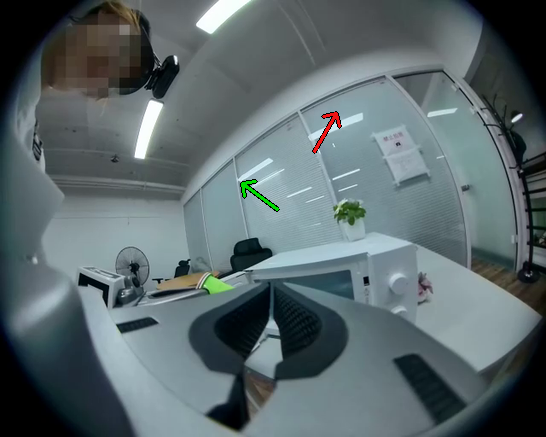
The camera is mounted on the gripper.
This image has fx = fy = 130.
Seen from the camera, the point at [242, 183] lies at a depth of 165 cm.
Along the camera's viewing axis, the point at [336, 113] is 100 cm out.
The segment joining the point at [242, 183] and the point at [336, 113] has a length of 137 cm.
